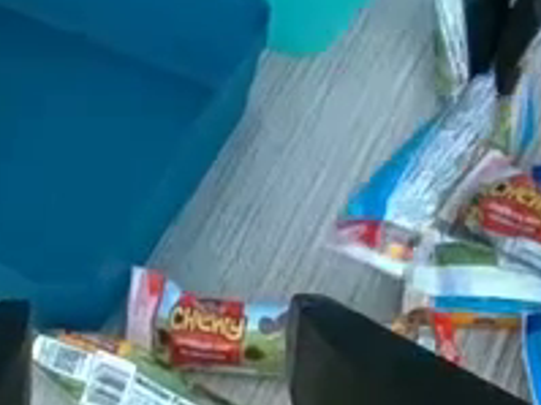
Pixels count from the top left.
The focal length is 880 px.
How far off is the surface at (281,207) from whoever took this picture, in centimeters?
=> Depth: 44.4cm.
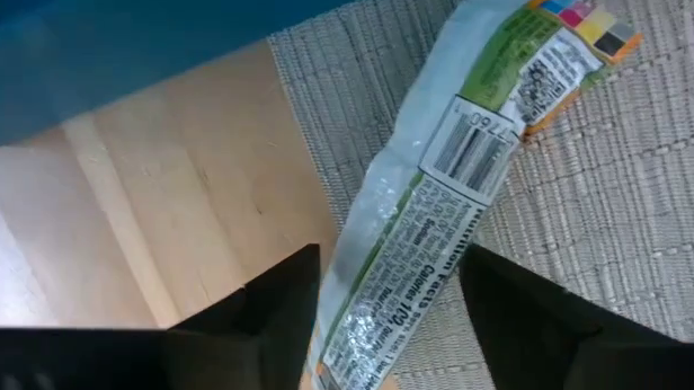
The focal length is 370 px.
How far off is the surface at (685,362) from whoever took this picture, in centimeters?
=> Depth: 3.9cm.
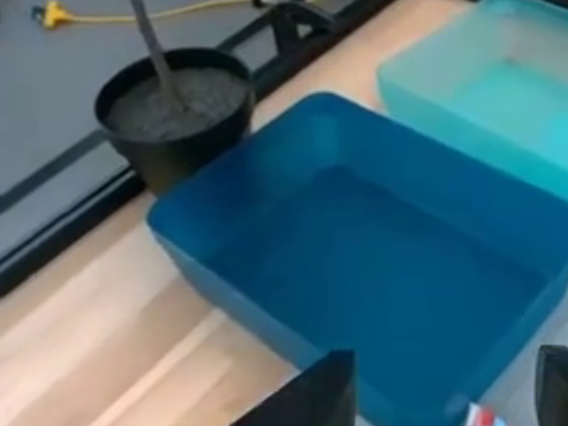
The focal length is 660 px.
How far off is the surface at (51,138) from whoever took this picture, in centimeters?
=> Depth: 232.5cm.
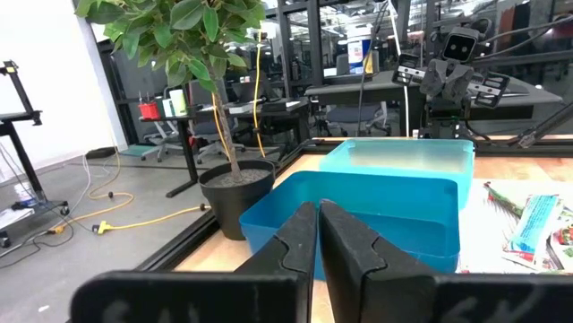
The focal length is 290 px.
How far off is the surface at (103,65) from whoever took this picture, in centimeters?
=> Depth: 399.2cm.
